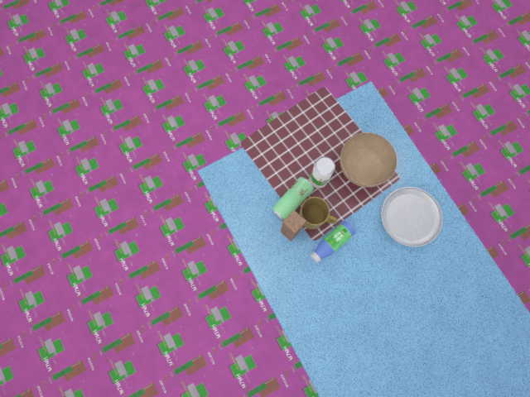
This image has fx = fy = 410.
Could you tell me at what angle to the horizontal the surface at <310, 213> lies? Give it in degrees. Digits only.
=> 0
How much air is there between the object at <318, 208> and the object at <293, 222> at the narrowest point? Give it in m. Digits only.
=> 0.012
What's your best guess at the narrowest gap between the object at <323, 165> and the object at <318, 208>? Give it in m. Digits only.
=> 0.047
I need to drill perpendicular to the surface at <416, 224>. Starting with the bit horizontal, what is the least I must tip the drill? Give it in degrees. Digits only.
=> 90
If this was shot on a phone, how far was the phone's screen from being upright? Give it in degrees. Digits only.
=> 76
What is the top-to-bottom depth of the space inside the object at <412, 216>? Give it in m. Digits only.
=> 0.012
